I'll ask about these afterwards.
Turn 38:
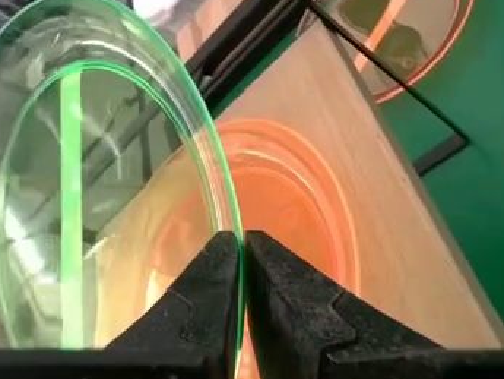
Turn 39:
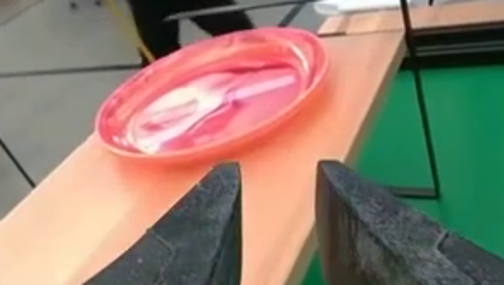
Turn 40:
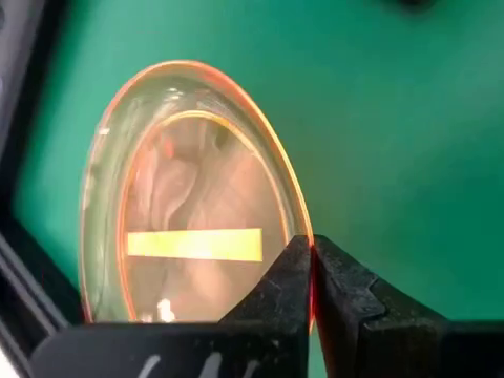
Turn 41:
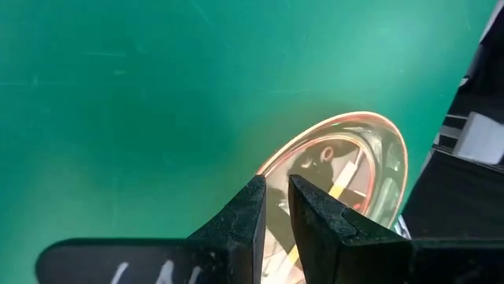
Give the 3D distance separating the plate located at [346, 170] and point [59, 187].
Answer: I get 15.4 cm.
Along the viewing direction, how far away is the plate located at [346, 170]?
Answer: About 17.1 cm from the camera.
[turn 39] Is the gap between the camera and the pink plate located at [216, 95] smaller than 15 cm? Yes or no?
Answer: No.
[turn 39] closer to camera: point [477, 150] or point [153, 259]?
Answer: It's point [153, 259].
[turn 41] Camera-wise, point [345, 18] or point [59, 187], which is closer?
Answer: Point [59, 187].
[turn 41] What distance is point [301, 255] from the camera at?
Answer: Looks like 8.7 cm.
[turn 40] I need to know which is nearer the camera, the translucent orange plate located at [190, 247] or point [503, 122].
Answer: Point [503, 122] is nearer the lens.
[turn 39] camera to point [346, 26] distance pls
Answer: I'd say 77.1 cm.
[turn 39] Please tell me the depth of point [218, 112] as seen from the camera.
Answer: Close to 34.2 cm.
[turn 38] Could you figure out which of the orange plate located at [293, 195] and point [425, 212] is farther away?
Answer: It would be the orange plate located at [293, 195].
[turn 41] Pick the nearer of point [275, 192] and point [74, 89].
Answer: It looks like point [74, 89] is nearer.
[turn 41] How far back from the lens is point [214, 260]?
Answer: Looks like 3.4 cm.
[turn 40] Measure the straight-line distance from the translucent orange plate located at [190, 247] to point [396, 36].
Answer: approx 12.6 cm
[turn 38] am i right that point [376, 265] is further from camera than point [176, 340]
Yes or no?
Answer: Yes.
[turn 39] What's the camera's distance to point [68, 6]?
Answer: The camera is 486.8 cm from point [68, 6].
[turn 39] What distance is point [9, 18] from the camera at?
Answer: It's 504.7 cm away.
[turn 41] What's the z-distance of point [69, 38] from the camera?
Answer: The camera is 7.0 cm from point [69, 38].
